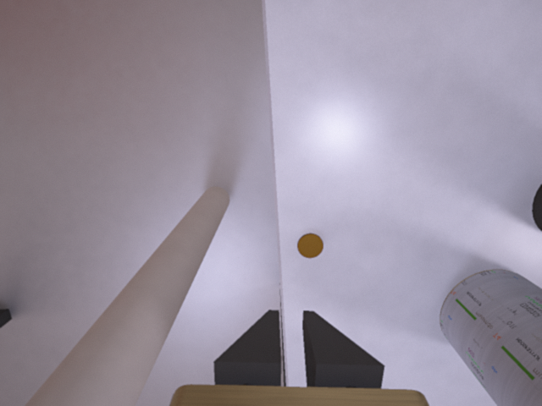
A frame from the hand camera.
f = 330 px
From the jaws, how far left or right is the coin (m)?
0.018 meters to the right
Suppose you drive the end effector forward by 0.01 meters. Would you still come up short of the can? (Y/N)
Y
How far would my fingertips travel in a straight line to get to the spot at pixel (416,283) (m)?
approximately 0.133 meters
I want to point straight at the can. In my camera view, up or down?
down
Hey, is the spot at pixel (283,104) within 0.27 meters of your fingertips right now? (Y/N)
Y
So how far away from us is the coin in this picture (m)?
approximately 0.242 meters
